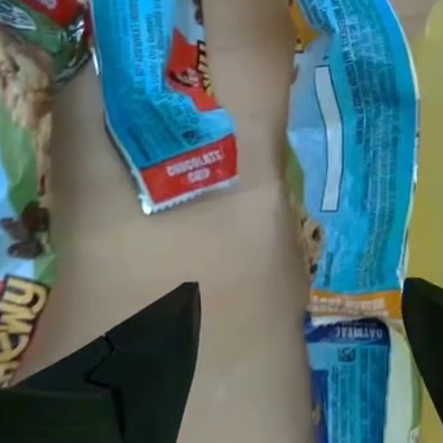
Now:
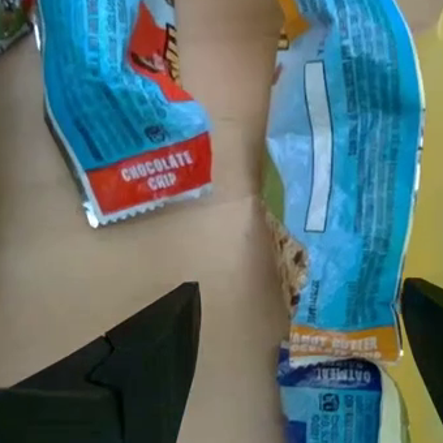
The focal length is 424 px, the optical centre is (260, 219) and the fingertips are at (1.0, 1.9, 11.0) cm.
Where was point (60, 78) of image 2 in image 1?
[115, 97]
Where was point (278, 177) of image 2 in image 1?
[297, 165]
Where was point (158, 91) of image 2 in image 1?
[191, 103]
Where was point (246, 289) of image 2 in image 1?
[274, 261]
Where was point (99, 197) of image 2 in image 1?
[150, 190]
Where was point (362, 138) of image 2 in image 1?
[367, 129]
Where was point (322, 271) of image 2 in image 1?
[336, 244]
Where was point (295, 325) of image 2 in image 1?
[313, 289]
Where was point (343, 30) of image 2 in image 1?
[343, 39]
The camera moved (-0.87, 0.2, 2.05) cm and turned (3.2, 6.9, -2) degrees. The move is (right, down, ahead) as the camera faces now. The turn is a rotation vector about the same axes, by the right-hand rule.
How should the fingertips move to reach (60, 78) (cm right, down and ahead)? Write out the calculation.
Same point in image 1: (115, 97)
Lens distortion: small
Without the rotation = (115, 97) rotated by (-3.2, -6.9, 2) degrees = (62, 111)
Parallax in y = 111 - 78 = 33 px
Pixels from centre = 111 - 219 = -108 px
Depth = (focal length · move down - pixels from centre · move ahead) / parallax = (424 · 0.2 - (-108) · 2.05) / 33 = (84.8 - (-221.4)) / 33 = 306.2 / 33 = 9.3 cm
Right of the camera = (x - centre x) · depth / focal length = (60 - 260) · 9.3 / 424 = -4.4 cm
Down from the camera = (y - centre y) · depth / focal length = (78 - 219) · 9.3 / 424 = -3.1 cm
From the fingertips = (right, down, depth) - fingertips = (-4.4, -3.1, 9.3) - (1.0, 1.9, 11.0) = (-5.4, -5.0, -1.7) cm
Would the fingertips close on that exact spot? no
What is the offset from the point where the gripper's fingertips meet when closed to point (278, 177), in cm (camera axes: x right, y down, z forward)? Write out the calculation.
Same point in image 1: (297, 165)
Lens distortion: small
Without the rotation = (297, 165) rotated by (-3.2, -6.9, 2) degrees = (247, 190)
Parallax in x = 247 - 278 = -31 px
Pixels from centre = 247 - 260 = -13 px
Depth = (focal length · move right - pixels from centre · move ahead) / parallax = (424 · (-0.87) - (-13) · 2.05) / (-31) = (-368.88 - (-26.65)) / (-31) = -342.23 / (-31) = 11.0 cm
Right of the camera = (x - centre x) · depth / focal length = (278 - 260) · 11.0 / 424 = 0.5 cm
Down from the camera = (y - centre y) · depth / focal length = (177 - 219) · 11.0 / 424 = -1.1 cm
From the fingertips = (right, down, depth) - fingertips = (0.5, -1.1, 11.0) - (1.0, 1.9, 11.0) = (-0.5, -3.0, 0.0) cm
Would the fingertips close on that exact spot? no
